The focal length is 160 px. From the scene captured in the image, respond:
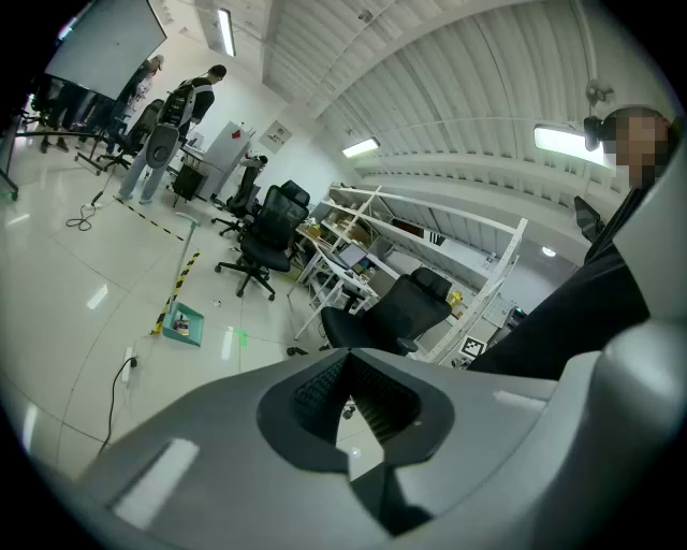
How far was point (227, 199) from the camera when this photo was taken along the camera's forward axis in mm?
2863

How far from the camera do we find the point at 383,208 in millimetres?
2708

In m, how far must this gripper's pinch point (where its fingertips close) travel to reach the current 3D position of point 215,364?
1.058

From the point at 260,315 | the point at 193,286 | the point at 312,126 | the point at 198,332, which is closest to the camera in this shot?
the point at 198,332

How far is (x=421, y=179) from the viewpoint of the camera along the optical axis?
2.632 meters

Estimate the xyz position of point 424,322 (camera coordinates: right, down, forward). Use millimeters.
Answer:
(571, 371, 1074)

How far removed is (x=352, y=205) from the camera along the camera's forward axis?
3.360 metres

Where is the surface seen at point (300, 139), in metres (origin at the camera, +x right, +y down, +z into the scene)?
(-1.033, -3.024, 3.031)

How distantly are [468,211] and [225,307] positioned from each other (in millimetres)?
3157

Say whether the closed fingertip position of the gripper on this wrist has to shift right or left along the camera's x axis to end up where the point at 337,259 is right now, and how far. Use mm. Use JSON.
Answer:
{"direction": "left", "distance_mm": 86}

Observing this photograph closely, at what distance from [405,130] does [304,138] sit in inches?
92.37

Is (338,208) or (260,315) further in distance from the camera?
(338,208)

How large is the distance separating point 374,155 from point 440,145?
181.1cm

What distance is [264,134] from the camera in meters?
2.650

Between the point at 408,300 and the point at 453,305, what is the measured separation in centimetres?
36.4

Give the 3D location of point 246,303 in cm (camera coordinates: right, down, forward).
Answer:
(-89.5, 29.1, 132.3)

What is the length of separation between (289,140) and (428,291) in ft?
13.244

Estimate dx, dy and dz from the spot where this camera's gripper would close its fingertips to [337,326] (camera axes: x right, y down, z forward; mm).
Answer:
(-58, 298, 899)

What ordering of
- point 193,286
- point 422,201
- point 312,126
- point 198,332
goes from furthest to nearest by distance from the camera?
point 312,126 → point 422,201 → point 193,286 → point 198,332

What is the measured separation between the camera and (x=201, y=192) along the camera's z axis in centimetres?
232.5

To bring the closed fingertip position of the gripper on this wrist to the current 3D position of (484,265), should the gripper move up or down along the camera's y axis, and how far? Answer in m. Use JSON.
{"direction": "up", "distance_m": 0.099}

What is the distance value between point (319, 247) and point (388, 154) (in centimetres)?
266.0

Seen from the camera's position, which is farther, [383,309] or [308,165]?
[308,165]

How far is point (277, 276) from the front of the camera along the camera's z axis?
221.0cm

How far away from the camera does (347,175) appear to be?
3931mm

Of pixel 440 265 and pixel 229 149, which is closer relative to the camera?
pixel 440 265

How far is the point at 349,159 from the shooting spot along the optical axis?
376.5 centimetres
